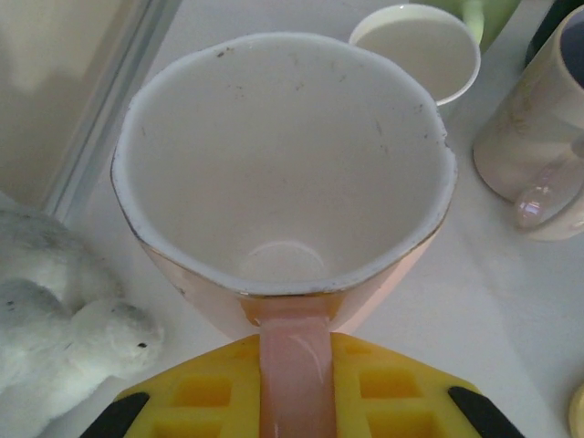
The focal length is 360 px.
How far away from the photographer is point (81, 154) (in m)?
0.347

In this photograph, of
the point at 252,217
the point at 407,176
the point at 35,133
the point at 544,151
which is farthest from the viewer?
the point at 35,133

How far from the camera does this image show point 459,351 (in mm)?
250

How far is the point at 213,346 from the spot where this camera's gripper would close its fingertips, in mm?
187

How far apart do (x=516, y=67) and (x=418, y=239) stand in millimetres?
351

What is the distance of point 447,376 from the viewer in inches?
2.67

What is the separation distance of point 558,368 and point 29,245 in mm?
349

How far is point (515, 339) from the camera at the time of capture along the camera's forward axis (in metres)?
0.250

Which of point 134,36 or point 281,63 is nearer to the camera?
point 281,63

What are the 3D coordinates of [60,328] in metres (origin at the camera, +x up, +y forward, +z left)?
(-0.054, 0.174, 0.113)

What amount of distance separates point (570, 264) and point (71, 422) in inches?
14.93

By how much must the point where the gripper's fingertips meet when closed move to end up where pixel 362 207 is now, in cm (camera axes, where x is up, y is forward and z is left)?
(3.9, 3.6, -2.4)

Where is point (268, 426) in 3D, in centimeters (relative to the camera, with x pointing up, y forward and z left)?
(-3.5, 6.0, 0.4)

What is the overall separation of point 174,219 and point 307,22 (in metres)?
0.328

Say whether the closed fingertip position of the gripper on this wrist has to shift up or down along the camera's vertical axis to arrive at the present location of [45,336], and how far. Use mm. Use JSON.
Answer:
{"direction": "down", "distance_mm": 21}

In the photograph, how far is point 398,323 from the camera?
259 millimetres

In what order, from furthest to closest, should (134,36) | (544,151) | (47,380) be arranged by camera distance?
(134,36)
(544,151)
(47,380)

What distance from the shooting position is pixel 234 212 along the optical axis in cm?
14.7

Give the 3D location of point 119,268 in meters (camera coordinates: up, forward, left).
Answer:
(-0.040, 0.287, 0.139)

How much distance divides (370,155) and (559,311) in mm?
234

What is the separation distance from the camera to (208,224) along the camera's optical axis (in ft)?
0.451

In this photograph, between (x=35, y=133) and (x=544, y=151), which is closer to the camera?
(x=544, y=151)

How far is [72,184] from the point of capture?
1.080 feet

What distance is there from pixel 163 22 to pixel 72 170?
0.665 ft

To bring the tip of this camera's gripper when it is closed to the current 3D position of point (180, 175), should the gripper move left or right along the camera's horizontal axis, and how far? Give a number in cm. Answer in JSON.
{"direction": "left", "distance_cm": 3.7}

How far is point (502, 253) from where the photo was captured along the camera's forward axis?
0.273 metres
